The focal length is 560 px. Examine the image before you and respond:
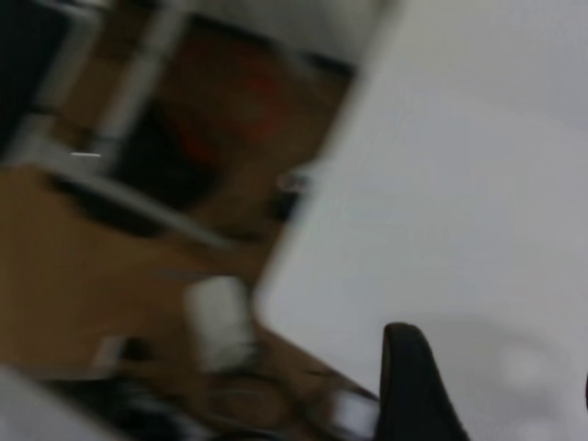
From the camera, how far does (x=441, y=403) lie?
0.294 feet

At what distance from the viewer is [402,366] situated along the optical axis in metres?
0.101

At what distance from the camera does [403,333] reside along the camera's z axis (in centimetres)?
11.6

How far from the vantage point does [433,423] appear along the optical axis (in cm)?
8.4

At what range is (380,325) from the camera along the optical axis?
0.241 m

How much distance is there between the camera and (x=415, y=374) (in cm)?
9.8

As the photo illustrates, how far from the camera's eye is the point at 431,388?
94mm
